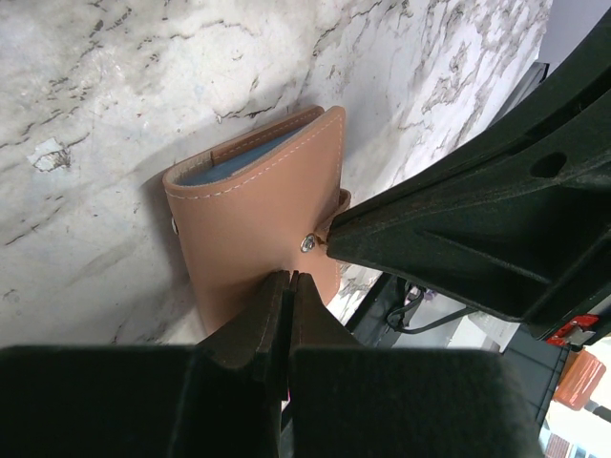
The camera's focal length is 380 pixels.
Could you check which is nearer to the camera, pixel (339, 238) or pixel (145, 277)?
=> Going with pixel (145, 277).
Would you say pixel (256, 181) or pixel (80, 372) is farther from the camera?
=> Pixel (256, 181) is the more distant one.
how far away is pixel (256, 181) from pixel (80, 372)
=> My estimate is 83 millimeters.
